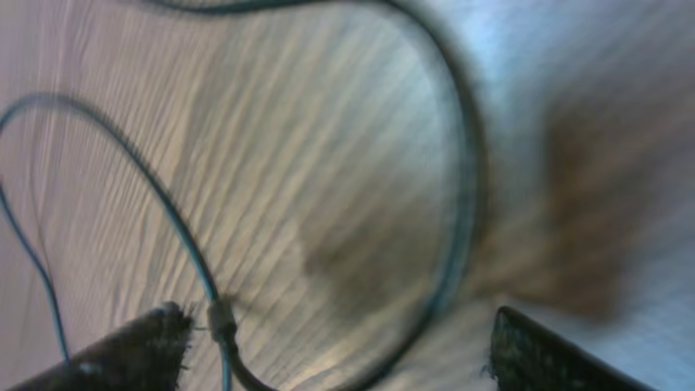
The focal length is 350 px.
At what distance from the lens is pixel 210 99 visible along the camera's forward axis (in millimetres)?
152

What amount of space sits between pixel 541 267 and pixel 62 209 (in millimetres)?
296

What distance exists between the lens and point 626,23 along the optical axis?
8.1 centimetres

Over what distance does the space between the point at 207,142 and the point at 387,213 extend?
90mm

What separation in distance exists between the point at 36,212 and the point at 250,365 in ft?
0.736

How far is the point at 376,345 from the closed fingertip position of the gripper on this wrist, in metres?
0.050

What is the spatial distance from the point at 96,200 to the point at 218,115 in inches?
5.10

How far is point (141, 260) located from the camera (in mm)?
209

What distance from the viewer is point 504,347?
0.292ft

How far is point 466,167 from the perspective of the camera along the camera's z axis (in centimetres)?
10.6

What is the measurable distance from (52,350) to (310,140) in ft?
1.171

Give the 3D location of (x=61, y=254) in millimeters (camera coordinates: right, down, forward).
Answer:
(-215, 46, 265)

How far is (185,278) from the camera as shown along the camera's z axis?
0.625ft

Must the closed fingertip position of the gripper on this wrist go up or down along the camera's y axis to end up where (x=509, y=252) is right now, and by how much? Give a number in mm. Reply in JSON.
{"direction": "up", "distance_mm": 17}

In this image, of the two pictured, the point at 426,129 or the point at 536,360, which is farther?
the point at 426,129

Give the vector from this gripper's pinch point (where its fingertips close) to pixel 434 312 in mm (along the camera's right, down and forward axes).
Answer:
(31, 6, 27)

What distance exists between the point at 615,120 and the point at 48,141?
30.7 centimetres

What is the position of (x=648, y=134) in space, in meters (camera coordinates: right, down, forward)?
(0.073, -0.014, 0.083)

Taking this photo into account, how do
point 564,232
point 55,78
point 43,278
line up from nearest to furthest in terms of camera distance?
point 564,232 → point 55,78 → point 43,278

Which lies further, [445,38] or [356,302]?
[356,302]

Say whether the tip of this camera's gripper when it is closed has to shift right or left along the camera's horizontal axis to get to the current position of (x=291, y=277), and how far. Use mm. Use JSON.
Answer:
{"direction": "left", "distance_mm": 22}

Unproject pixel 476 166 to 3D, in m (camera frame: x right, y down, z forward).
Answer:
(0.039, -0.008, 0.104)

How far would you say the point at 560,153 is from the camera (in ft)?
0.305

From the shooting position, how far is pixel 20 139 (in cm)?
25.7

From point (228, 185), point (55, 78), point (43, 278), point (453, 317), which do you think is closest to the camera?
point (453, 317)

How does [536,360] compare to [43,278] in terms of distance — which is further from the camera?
[43,278]

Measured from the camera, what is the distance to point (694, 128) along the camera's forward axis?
0.079 metres
